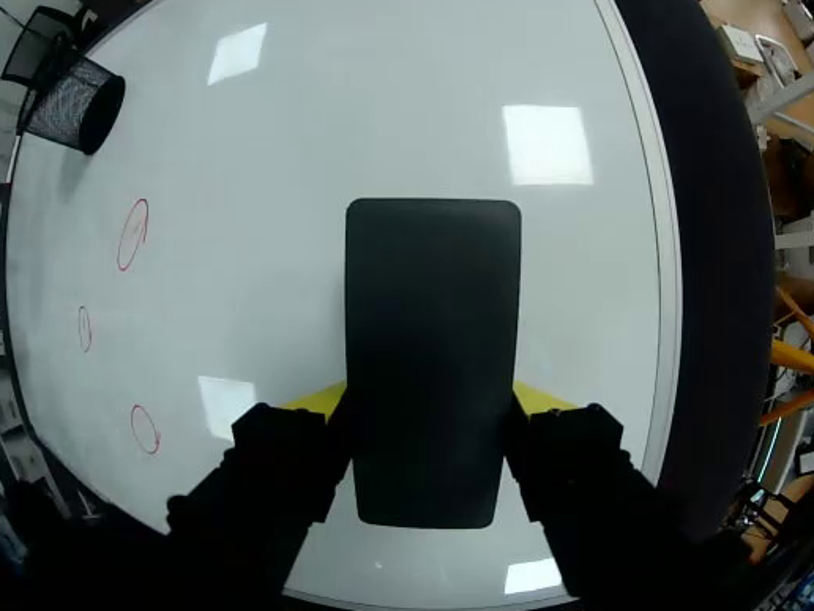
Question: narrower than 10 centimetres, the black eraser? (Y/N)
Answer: Y.

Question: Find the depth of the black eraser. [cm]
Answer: 8.9 centimetres.

